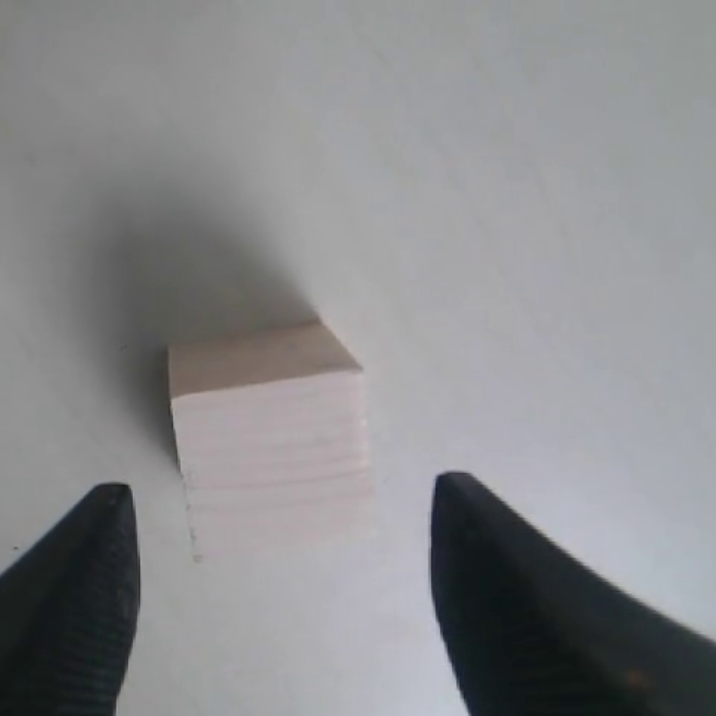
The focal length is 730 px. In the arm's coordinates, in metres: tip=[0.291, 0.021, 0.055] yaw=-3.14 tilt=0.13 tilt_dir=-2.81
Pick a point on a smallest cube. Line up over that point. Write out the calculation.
Smallest cube: at (266, 403)
Spot straight below the gripper: (259, 450)
Offset right in the image ≈ 0.001 m
Offset up in the image ≈ 0.009 m
Image right, in the arm's axes = (cos(yaw), sin(yaw)) = (cos(-3.14), sin(-3.14)) = (-1.000, -0.002)
Image up, in the arm's axes = (-sin(yaw), cos(yaw)) = (0.002, -1.000)
Move = offset right × image right + offset up × image up = 0.001 × (-1.000, -0.002) + 0.009 × (0.002, -1.000) = (-0.001, -0.009) m
Target = tip + move = (0.291, 0.021) + (-0.001, -0.009) = (0.290, 0.012) m
Distance to move = √((-0.001)² + (-0.009)²) = 0.009 m
Already lined up (within 0.02 m)? 0.009 < 0.02, so yes
